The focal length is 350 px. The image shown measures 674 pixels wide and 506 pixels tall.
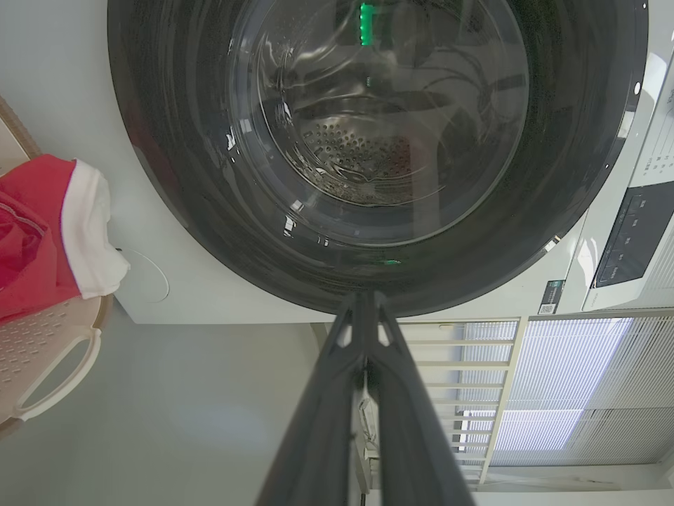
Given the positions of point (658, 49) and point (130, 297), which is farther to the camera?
point (130, 297)

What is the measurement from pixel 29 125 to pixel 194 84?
21.2 centimetres

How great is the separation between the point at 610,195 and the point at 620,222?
0.150ft

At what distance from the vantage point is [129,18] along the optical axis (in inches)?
10.66

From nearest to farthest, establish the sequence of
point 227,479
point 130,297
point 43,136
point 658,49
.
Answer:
point 658,49 → point 43,136 → point 130,297 → point 227,479

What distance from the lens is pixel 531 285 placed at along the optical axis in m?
0.422

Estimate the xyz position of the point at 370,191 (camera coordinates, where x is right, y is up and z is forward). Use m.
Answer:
(0.038, 0.070, 0.383)

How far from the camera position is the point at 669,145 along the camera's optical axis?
1.003 feet

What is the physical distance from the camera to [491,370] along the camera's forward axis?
1307 millimetres

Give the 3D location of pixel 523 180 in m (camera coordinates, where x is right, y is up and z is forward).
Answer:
(0.183, 0.071, 0.318)

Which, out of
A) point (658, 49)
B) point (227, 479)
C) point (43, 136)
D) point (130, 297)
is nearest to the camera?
point (658, 49)

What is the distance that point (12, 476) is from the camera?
39.2 cm

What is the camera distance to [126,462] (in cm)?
55.6

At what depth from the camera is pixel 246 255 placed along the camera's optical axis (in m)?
0.382

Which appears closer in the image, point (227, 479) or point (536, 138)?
point (536, 138)

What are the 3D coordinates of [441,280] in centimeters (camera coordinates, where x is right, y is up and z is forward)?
(12.0, -3.1, 38.3)

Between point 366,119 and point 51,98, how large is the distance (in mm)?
320

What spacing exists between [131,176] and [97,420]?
36.6cm

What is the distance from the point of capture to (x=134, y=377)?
0.586 meters

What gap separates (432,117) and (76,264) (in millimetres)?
382

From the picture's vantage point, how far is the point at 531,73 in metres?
0.271

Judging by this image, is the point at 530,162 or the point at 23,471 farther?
the point at 23,471

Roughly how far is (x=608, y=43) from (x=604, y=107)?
48 millimetres
